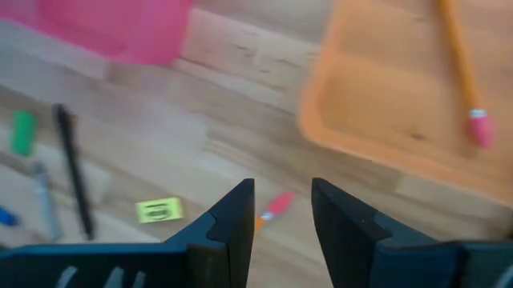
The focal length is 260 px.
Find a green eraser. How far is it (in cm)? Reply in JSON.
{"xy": [24, 136], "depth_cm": 27.5}
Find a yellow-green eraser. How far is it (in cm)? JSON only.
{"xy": [163, 209], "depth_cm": 25.3}
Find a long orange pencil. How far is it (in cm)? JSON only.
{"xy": [479, 122], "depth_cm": 19.7}
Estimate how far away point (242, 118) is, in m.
0.234
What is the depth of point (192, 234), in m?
0.061
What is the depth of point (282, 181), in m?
0.233
